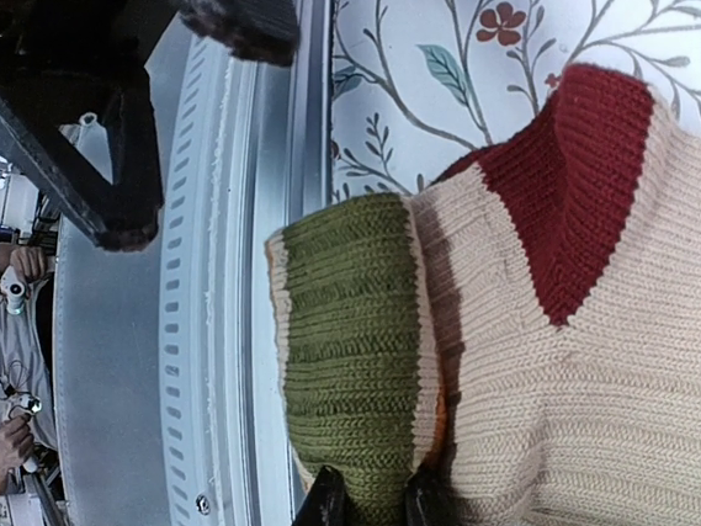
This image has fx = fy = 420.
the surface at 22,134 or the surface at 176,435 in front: surface at 22,134
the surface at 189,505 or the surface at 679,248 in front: surface at 679,248
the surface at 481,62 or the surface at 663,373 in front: surface at 663,373
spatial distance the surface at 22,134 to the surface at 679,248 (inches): 5
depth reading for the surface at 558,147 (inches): 3
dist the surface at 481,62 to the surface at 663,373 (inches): 4
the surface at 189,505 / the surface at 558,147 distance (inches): 9
